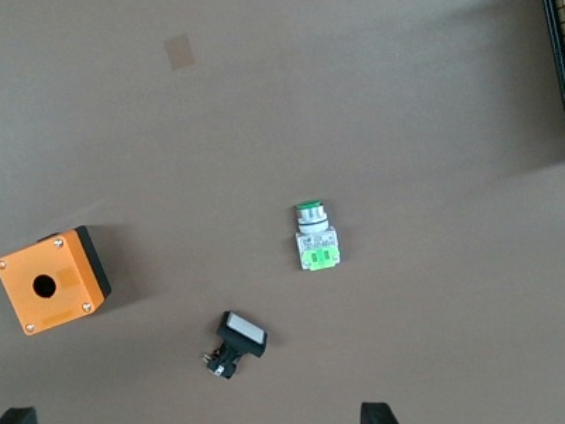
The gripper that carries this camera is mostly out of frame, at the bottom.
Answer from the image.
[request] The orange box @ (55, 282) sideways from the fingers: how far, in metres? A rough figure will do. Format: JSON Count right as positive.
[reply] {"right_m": -0.16}
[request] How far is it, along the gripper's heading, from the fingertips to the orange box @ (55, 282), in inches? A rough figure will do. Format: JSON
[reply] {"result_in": 13}
